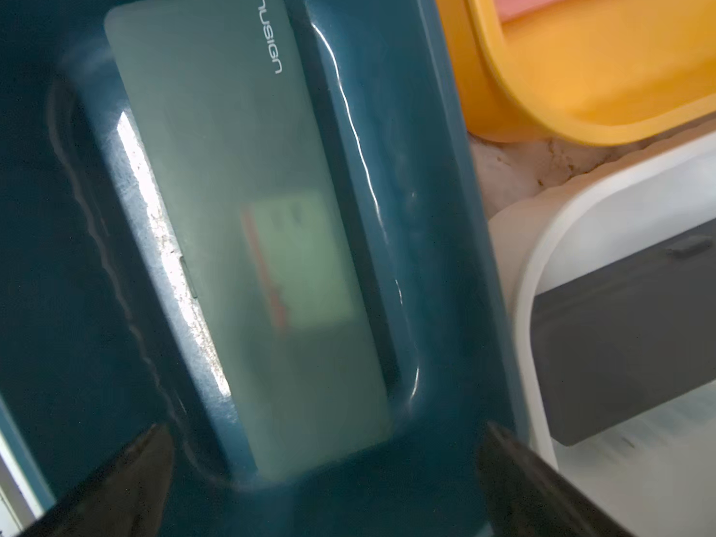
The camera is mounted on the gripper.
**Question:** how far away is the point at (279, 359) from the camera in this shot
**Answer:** 14.6 centimetres.

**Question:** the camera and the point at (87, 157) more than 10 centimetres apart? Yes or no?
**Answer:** Yes.

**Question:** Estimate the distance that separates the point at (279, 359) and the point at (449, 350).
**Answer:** 7.8 centimetres.

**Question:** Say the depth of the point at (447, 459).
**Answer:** 15.8 centimetres.

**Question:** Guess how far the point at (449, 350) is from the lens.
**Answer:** 15.8 centimetres.

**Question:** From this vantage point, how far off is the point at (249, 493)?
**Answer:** 17.5 centimetres.

